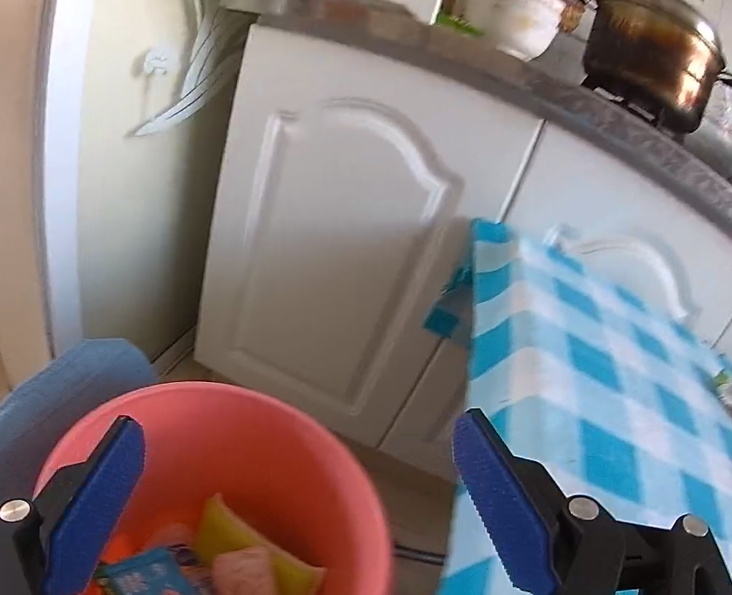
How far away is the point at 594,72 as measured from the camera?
61.1cm

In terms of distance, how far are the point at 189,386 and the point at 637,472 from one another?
31.4 centimetres

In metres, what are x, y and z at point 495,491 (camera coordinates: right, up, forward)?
(0.031, -0.043, 0.090)

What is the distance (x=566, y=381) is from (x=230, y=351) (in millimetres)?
635

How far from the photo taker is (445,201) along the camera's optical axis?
0.555 m

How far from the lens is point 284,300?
694mm

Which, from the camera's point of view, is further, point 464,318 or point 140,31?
point 464,318

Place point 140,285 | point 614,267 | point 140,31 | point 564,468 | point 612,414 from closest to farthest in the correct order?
1. point 564,468
2. point 612,414
3. point 140,31
4. point 614,267
5. point 140,285

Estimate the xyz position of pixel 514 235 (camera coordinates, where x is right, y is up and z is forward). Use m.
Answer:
(0.185, 0.075, 0.518)

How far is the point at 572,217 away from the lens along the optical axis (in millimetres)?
517

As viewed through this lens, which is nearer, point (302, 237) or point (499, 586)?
point (499, 586)

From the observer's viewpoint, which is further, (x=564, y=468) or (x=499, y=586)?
(x=564, y=468)

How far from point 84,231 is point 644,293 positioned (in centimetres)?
77.7

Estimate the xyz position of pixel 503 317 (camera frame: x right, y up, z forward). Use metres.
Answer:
(0.122, -0.017, 0.375)

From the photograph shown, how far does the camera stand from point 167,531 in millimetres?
334

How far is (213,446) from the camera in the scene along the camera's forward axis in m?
0.308

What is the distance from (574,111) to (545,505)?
0.489m

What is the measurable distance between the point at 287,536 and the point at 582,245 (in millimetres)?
486

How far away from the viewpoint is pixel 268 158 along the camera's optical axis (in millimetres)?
588

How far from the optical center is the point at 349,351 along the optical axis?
0.708 meters

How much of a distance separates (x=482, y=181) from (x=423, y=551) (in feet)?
2.160

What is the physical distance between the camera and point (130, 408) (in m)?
0.253

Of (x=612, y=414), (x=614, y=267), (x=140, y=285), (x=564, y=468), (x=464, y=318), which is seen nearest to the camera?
(x=564, y=468)
